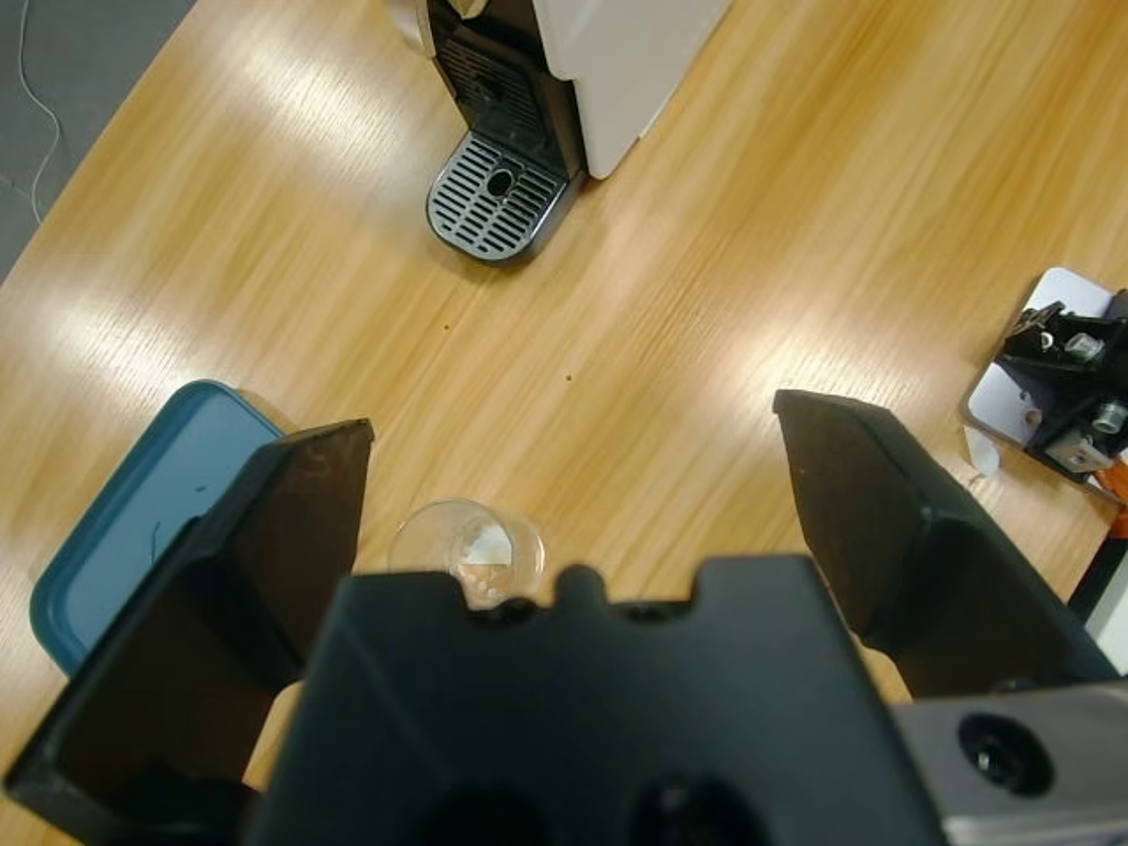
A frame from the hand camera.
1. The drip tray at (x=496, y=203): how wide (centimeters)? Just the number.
8.6
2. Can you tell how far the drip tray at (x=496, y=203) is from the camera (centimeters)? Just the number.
35.0
